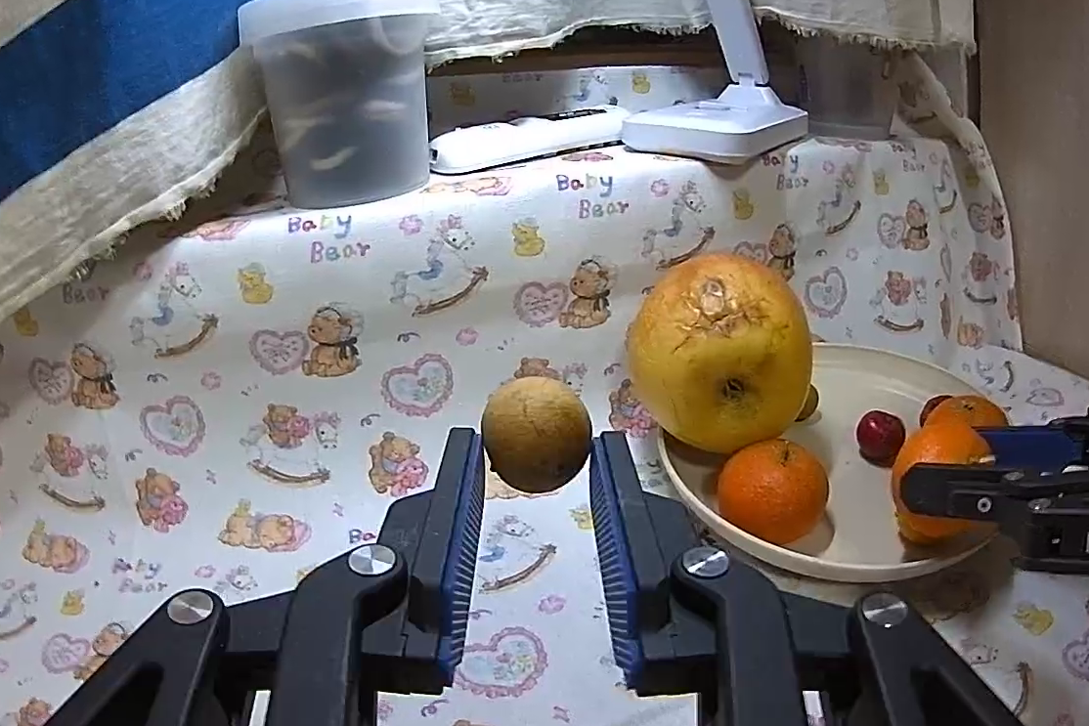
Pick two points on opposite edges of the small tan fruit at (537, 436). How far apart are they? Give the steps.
Physical size ≈ 2.5 cm
Edge pixels: (527, 376), (547, 492)
Size in pixels = sqrt((547 - 527)^2 + (492 - 376)^2) = 118 px
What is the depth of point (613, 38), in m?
0.43
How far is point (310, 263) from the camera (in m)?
0.26
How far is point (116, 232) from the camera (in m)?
0.21
